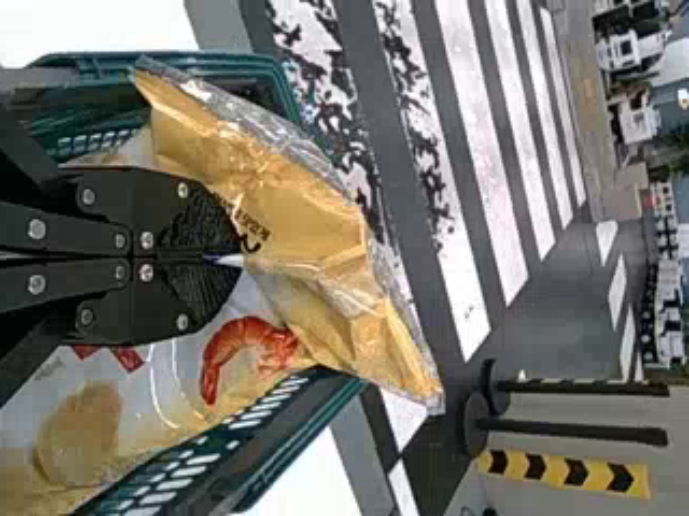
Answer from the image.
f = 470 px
How far back from the lens is pixel (687,74)? -> 35.4 ft.
What's the as-the-crow-flies distance from pixel (416,237) to pixel (687,74)? -> 41.8 ft.
Estimate the camera's range to pixel (431,203). -> 7.6 ft.
whats closer to the camera pixel (479,411) or pixel (343,138) -> Pixel (343,138).
How far away does pixel (364,108) sit from the point where this was shot? -> 6.4 ft.
In three-dimensional space, how far apart are pixel (229,33) and pixel (431,203)? -> 4.1 ft.
Which is farther from the spot the photo was taken from, pixel (416,237) or pixel (229,33)? -> Pixel (416,237).
